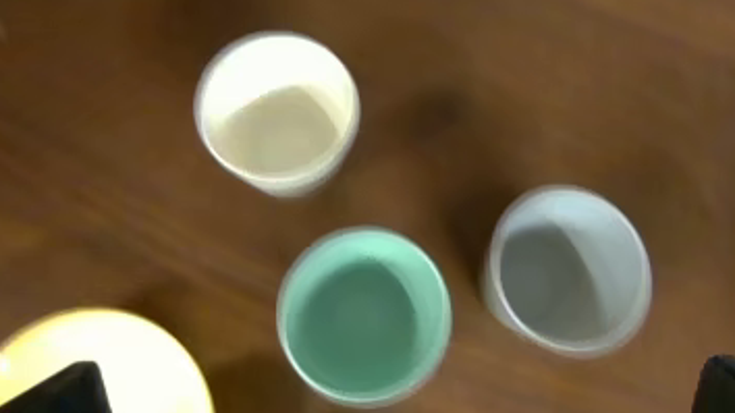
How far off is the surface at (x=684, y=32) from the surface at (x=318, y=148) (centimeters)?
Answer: Around 26.4 cm.
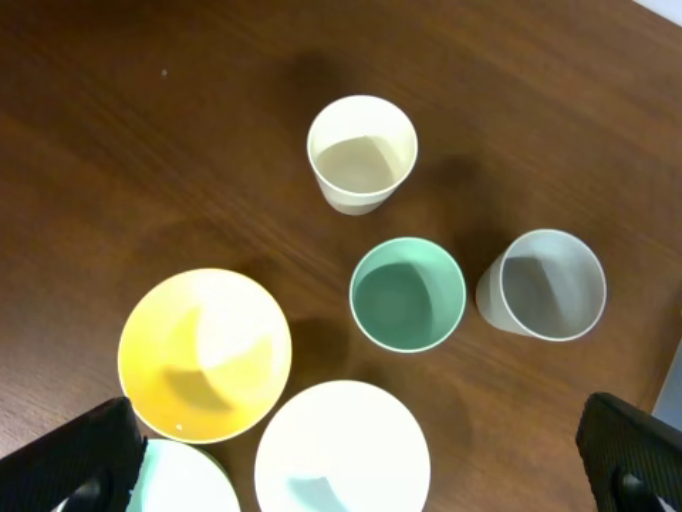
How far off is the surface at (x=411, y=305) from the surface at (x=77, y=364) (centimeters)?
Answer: Around 26.9 cm.
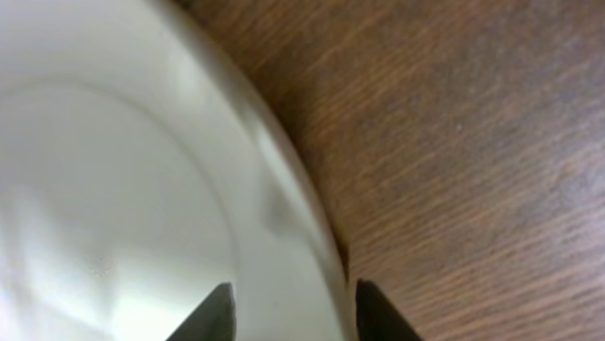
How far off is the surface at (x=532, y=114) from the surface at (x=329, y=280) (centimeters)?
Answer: Around 6.5 cm.
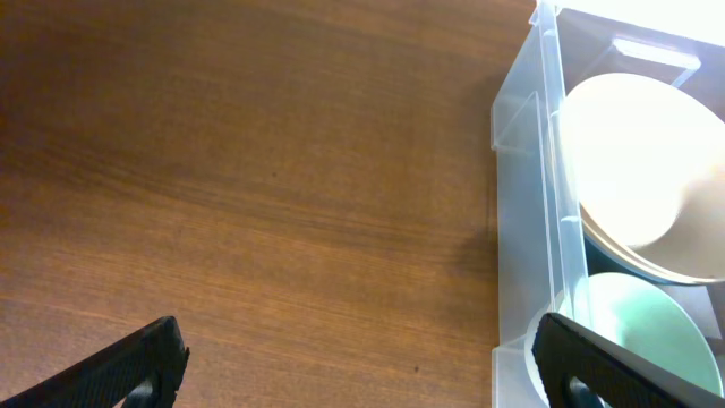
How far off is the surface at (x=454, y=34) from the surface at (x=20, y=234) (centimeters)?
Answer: Around 49.8 cm.
